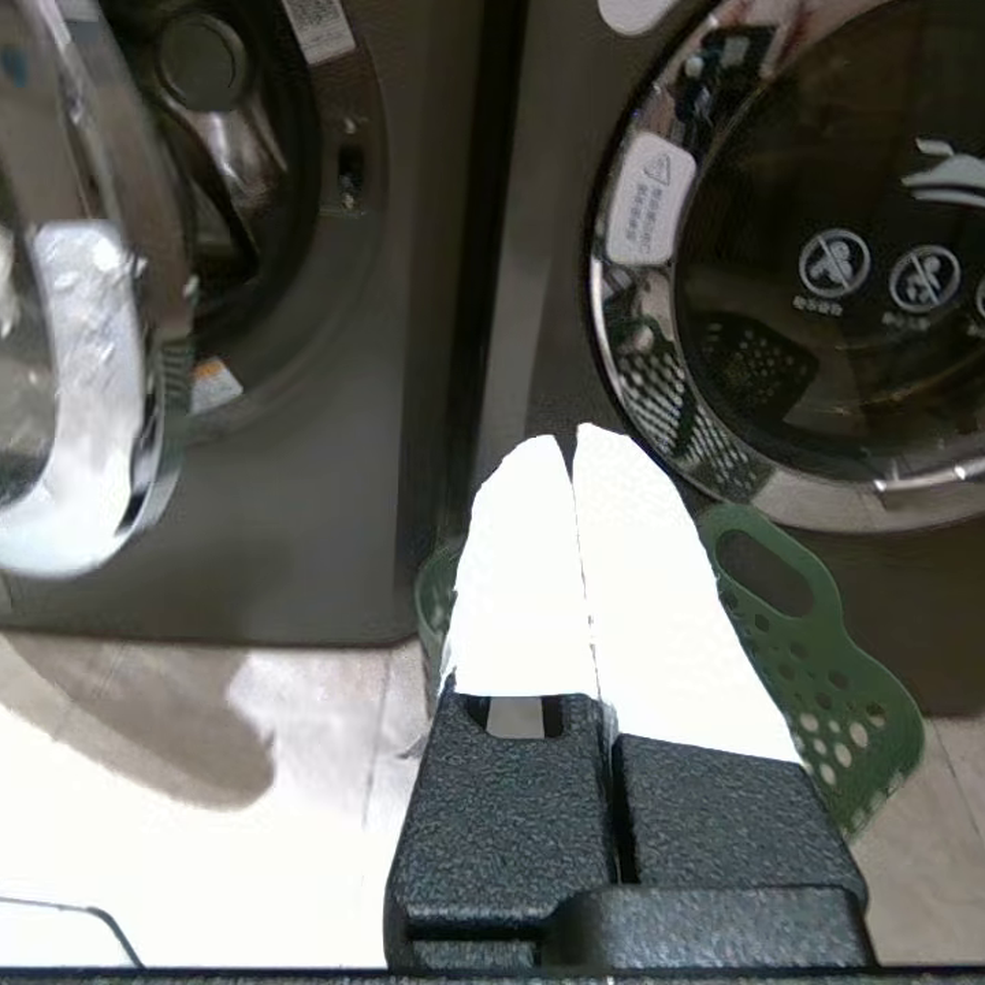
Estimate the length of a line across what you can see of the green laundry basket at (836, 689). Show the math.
Actual size ≈ 25.8 cm
Edges: (743, 508), (890, 792)
Size in pixels = √((890 − 743)² + (792 − 508)²) = 320 px
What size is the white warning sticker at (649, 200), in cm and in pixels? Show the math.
Actual size ≈ 9.6 cm
Edges: (632, 265), (666, 141)
Size in pixels = √((666 − 632)² + (265 − 141)²) = 129 px
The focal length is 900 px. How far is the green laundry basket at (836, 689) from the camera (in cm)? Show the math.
Depth = focal length × actual size / size in pixels = 900 × 25.8 / 320 = 72.6 cm
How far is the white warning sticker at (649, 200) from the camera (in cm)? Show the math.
Depth = focal length × actual size / size in pixels = 900 × 9.6 / 129 = 67.0 cm
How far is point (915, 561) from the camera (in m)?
0.918
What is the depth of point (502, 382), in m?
0.826
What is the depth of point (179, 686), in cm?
101.3
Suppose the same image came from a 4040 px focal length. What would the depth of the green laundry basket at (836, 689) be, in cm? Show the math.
Depth = focal length × actual size / size in pixels = 4040 × 25.8 / 320 = 325.7 cm
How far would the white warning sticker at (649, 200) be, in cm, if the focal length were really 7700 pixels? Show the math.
Depth = focal length × actual size / size in pixels = 7700 × 9.6 / 129 = 573.0 cm
